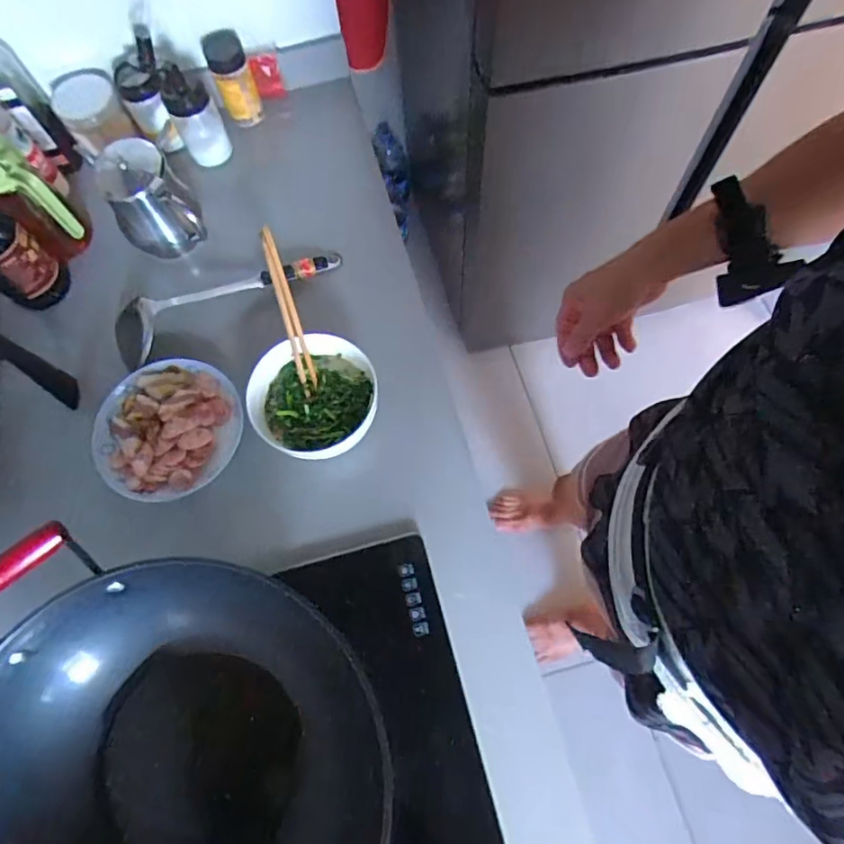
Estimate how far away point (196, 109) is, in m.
0.746
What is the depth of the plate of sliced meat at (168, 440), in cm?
66.4
